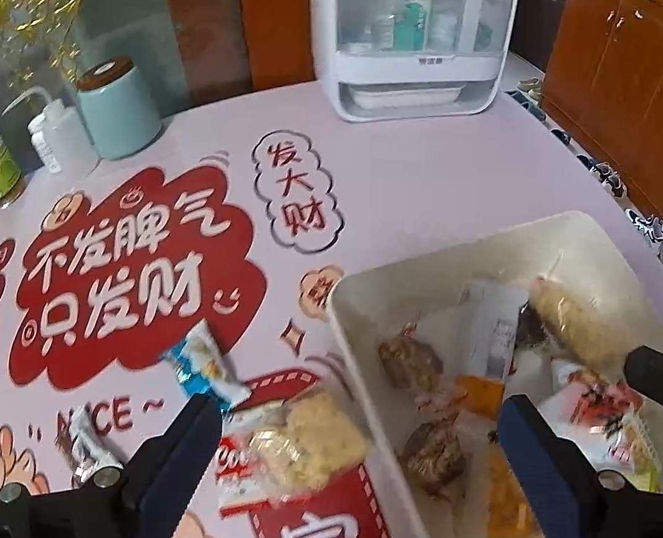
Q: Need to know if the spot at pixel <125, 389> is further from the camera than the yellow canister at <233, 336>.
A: This photo doesn't show any yellow canister.
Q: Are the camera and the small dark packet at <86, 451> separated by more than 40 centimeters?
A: No
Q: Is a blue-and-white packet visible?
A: Yes
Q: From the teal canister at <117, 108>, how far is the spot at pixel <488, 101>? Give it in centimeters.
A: They're about 53.2 centimeters apart.
